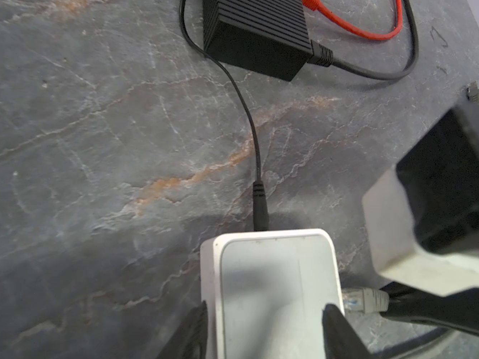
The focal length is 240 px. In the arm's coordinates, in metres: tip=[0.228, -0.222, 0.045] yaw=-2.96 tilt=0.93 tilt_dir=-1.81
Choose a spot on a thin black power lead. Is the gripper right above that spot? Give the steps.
Thin black power lead: at (260, 210)
Where the gripper would land: (247, 320)
Gap right in the picture ≈ 0.013 m
Gap up in the picture ≈ 0.049 m
Picture right, in the arm's axes = (cos(yaw), sin(yaw)) = (cos(-2.96), sin(-2.96)) = (-0.984, -0.181)
Picture up, in the arm's axes = (-sin(yaw), cos(yaw)) = (0.181, -0.984)
Move = gap right · picture right + gap up · picture up = 0.013 · (-0.984, -0.181) + 0.049 · (0.181, -0.984) = (-0.004, -0.051) m
Goal = tip + move = (0.228, -0.222) + (-0.004, -0.051) = (0.224, -0.273) m
Distance to move = √((-0.004)² + (-0.051)²) = 0.051 m
Lined up (within 0.02 m)? 0.051 ≥ 0.02, so no
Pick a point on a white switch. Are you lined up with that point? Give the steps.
White switch: at (276, 269)
Where the gripper would land: (247, 320)
Gap right in the picture ≈ 0.015 m
Gap up in the picture ≈ 0.020 m
Picture right, in the arm's axes = (cos(yaw), sin(yaw)) = (cos(-2.96), sin(-2.96)) = (-0.984, -0.181)
Picture up, in the arm's axes = (-sin(yaw), cos(yaw)) = (0.181, -0.984)
Move = gap right · picture right + gap up · picture up = 0.015 · (-0.984, -0.181) + 0.020 · (0.181, -0.984) = (-0.011, -0.022) m
Goal = tip + move = (0.228, -0.222) + (-0.011, -0.022) = (0.217, -0.244) m
Distance to move = √((-0.011)² + (-0.022)²) = 0.025 m
Lined up (within 0.02 m)? 0.025 ≥ 0.02, so no
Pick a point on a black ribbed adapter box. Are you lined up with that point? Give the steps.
Black ribbed adapter box: at (254, 20)
Where the gripper would land: (247, 320)
Gap right in the picture ≈ -0.003 m
Gap up in the picture ≈ 0.150 m
Picture right, in the arm's axes = (cos(yaw), sin(yaw)) = (cos(-2.96), sin(-2.96)) = (-0.984, -0.181)
Picture up, in the arm's axes = (-sin(yaw), cos(yaw)) = (0.181, -0.984)
Move = gap right · picture right + gap up · picture up = -0.003 · (-0.984, -0.181) + 0.150 · (0.181, -0.984) = (0.030, -0.147) m
Goal = tip + move = (0.228, -0.222) + (0.030, -0.147) = (0.258, -0.369) m
Distance to move = √(0.030² + (-0.147)²) = 0.150 m
Lined up (within 0.02 m)? 0.150 ≥ 0.02, so no
